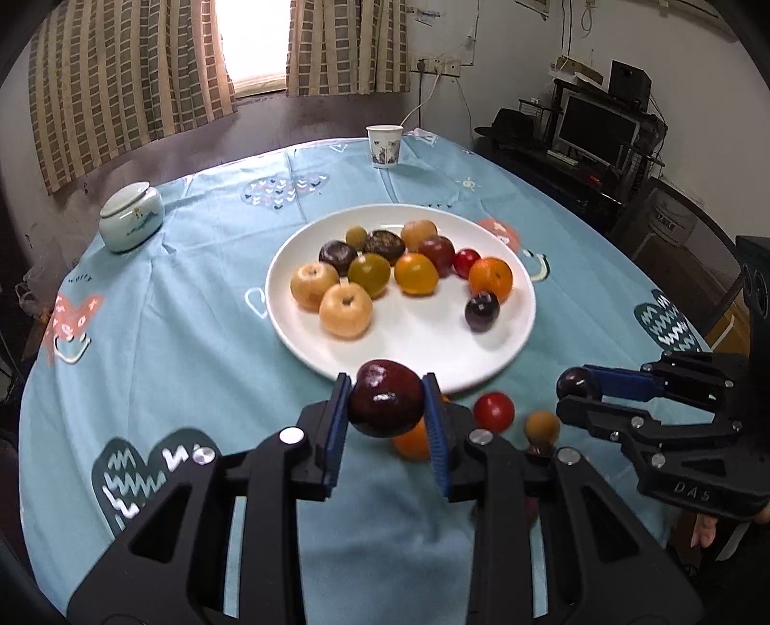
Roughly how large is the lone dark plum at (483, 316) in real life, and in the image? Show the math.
Physical span ≈ 3.2 cm
Edge pixels: (475, 296), (489, 329)
Span in pixels = √((489 − 475)² + (329 − 296)²) = 36 px
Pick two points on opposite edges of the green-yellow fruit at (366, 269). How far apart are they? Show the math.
Physical span ≈ 3.7 cm
Edge pixels: (354, 260), (386, 285)
Span in pixels = √((386 − 354)² + (285 − 260)²) = 41 px
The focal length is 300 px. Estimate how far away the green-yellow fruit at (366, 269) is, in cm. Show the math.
Distance = focal length × physical span / span in pixels = 300 × 3.7 / 41 = 27.1 cm
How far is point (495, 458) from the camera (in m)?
0.07
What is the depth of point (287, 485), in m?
0.06
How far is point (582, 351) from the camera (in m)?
0.25
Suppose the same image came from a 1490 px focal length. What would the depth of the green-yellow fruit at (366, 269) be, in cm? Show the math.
Distance = focal length × physical span / span in pixels = 1490 × 3.7 / 41 = 134.5 cm
